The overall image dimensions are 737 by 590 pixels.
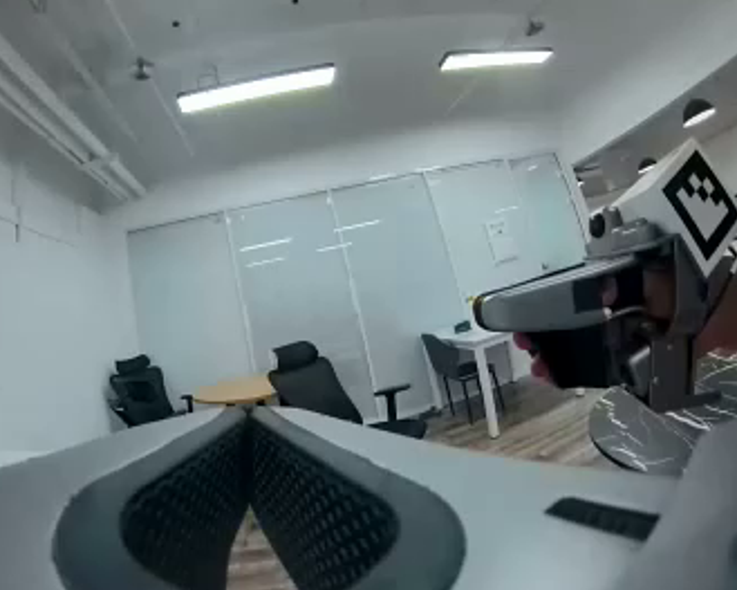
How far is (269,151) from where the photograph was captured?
10.767 feet

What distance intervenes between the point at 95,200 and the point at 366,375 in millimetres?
3343

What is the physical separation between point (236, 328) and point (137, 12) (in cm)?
296.7

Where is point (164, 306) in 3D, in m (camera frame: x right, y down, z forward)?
(-1.961, 0.158, 2.906)

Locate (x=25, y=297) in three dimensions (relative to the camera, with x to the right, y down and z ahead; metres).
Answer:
(-2.179, 0.096, 1.463)

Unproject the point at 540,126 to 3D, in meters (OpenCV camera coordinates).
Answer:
(2.423, -2.108, 4.288)

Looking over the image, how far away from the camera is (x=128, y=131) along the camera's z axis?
234.2 cm

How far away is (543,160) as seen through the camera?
166.65 inches

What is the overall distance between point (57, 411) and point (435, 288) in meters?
3.526

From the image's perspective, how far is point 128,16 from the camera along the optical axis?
162.3 cm

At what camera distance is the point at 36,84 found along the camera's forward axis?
3.259ft

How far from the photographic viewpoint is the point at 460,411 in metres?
3.333

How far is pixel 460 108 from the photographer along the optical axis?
3.952 m

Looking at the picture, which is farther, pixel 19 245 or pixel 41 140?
pixel 41 140

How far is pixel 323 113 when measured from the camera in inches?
136.92

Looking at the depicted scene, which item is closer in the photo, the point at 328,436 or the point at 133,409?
the point at 328,436

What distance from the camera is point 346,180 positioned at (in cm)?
347.6

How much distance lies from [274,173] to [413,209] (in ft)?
4.992

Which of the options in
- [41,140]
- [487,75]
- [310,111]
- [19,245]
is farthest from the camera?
[487,75]

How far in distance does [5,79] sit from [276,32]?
231.5 cm

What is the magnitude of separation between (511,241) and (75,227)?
14.915 ft

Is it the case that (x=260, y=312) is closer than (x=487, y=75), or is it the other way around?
(x=260, y=312)

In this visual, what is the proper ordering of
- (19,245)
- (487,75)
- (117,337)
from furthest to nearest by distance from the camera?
(487,75)
(117,337)
(19,245)
